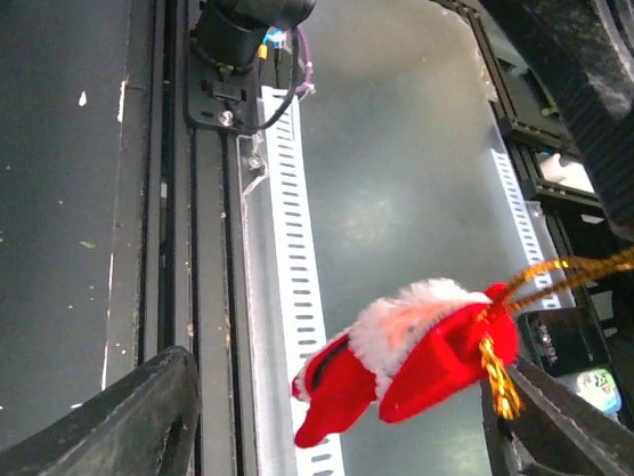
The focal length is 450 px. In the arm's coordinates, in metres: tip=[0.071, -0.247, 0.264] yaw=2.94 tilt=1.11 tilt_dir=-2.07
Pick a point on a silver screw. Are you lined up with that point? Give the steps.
Silver screw: pixel (226, 118)
Going straight down, the gripper lands at: (343, 372)
Offset right in the picture ≈ 0.005 m (as if seen from straight overhead; perspective puts the point's pixel left of the landing spot)
Offset up in the picture ≈ 0.283 m
Picture right, in the arm's axes = (cos(yaw), sin(yaw)) = (cos(2.94), sin(2.94)) = (-0.980, 0.200)
Picture up, in the arm's axes = (-sin(yaw), cos(yaw)) = (-0.200, -0.980)
Move = offset right * picture right + offset up * picture up = 0.005 * (-0.980, 0.200) + 0.283 * (-0.200, -0.980) = (-0.061, -0.276) m
Goal = tip + move = (0.071, -0.247) + (-0.061, -0.276) = (0.010, -0.523) m
Distance to move = sqrt((-0.061)^2 + (-0.276)^2) = 0.283 m
Lined up (within 0.02 m)? 0.283 >= 0.02, so no
